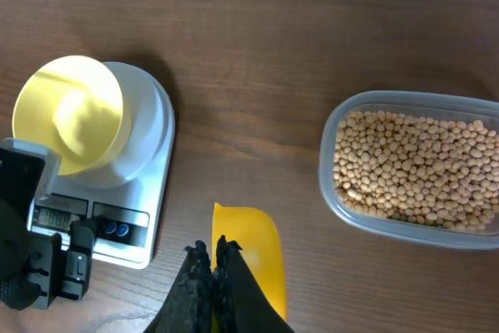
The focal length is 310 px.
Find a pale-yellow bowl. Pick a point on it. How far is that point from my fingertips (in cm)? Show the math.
Where the fingertips would meet: at (203, 273), depth ≈ 9.5 cm
Pale-yellow bowl: at (69, 110), depth ≈ 34.3 cm
Forward = object depth - fingertip depth = 34.3 - 9.5 = 24.8 cm
Right of the fingertips ≈ -15.0 cm
Down from the fingertips ≈ -9.0 cm
Straight-line distance = sqrt(forward^2 + right^2 + down^2) = sqrt(24.8^2 + (-15.0)^2 + (-9.0)^2) = 30.3 cm
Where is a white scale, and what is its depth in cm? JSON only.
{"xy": [149, 161], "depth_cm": 32.7}
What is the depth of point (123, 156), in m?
0.32
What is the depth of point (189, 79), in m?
0.37
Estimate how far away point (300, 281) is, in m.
0.31
